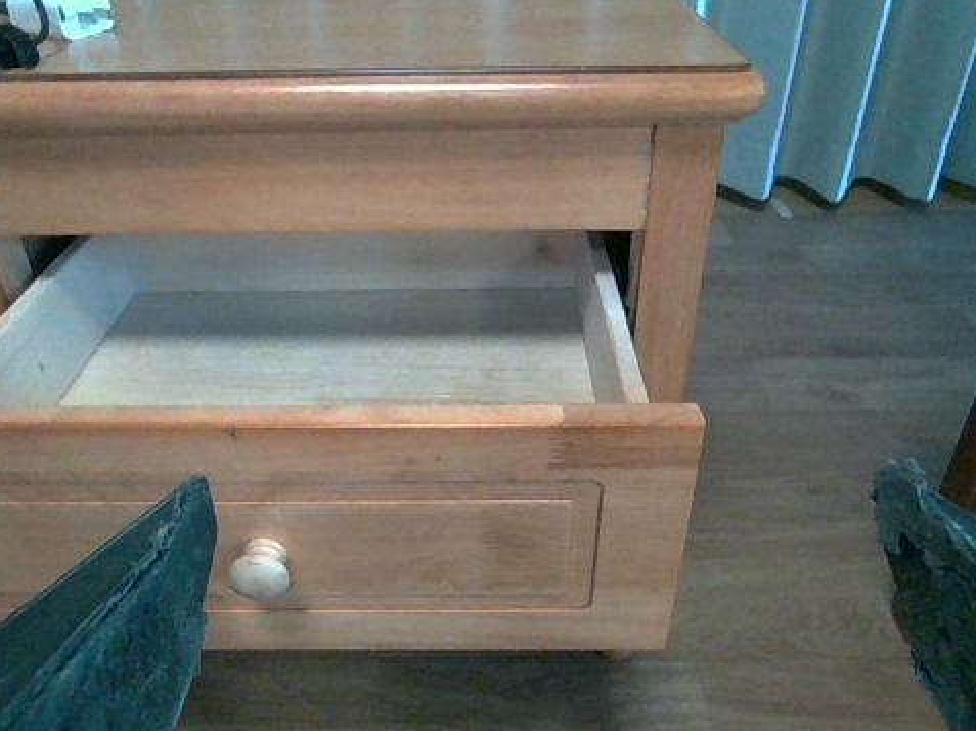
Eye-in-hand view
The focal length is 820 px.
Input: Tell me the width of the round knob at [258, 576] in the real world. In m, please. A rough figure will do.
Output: It measures about 0.02 m.
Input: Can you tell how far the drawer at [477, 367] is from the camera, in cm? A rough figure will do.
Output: I'd say 52 cm.
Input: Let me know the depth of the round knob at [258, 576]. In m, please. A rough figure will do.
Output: Roughly 0.33 m from the viewpoint.
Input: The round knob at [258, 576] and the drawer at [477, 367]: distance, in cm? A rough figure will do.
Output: Best guess: 22 cm.
